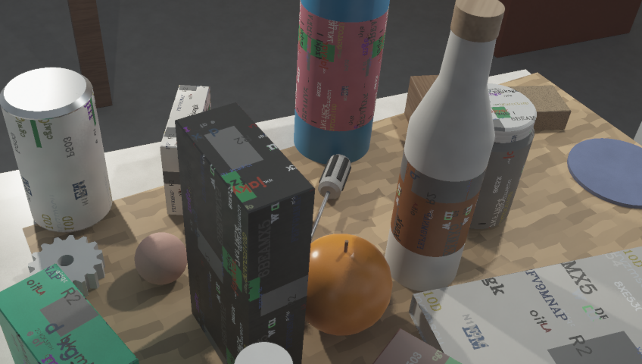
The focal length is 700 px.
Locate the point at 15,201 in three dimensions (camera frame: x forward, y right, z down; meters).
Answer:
(0.602, -0.263, 0.017)

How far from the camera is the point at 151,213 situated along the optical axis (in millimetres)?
601

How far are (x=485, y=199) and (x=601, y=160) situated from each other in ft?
0.601

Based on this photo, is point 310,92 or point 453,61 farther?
point 310,92

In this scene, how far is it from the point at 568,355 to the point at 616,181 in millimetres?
243

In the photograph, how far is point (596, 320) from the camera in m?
0.514

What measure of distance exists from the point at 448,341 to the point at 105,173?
0.303m

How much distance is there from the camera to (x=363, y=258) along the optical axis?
48.5 cm

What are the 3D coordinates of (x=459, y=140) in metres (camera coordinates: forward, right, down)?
(0.460, 0.091, -0.027)

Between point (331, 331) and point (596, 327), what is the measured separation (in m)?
0.193

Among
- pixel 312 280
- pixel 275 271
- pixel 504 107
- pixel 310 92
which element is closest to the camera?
pixel 275 271

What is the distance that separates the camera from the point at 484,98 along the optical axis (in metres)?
0.457

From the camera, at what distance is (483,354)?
48.5 centimetres

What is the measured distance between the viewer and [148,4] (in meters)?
2.685

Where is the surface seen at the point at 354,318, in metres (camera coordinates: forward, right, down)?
(0.479, 0.023, 0.093)

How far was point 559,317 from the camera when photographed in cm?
51.4

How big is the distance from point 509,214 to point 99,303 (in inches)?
14.05

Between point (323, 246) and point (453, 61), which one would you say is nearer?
point (453, 61)

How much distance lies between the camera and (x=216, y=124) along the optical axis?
40.6 centimetres

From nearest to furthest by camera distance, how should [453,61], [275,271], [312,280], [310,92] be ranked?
[275,271]
[453,61]
[312,280]
[310,92]

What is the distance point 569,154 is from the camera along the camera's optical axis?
2.284ft

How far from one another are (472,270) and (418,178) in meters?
0.127
